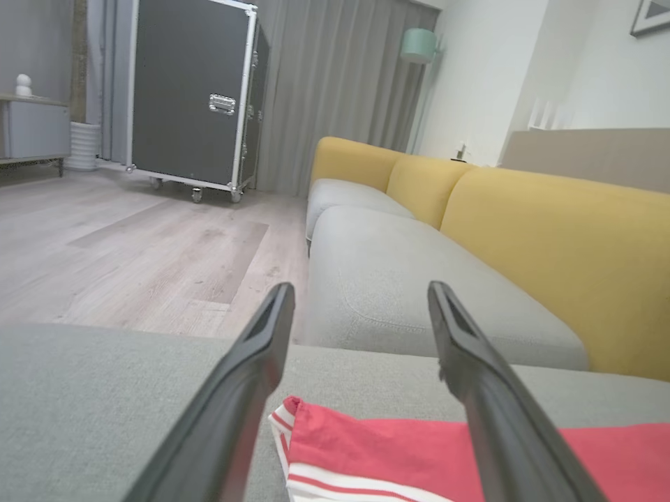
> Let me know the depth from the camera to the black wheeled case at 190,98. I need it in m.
2.302 m
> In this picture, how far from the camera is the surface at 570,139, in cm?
132.7 cm
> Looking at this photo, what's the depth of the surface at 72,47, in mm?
2543 mm
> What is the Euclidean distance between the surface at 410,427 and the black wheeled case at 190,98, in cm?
253.8 cm
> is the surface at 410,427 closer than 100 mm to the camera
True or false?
False
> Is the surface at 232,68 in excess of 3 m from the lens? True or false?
False
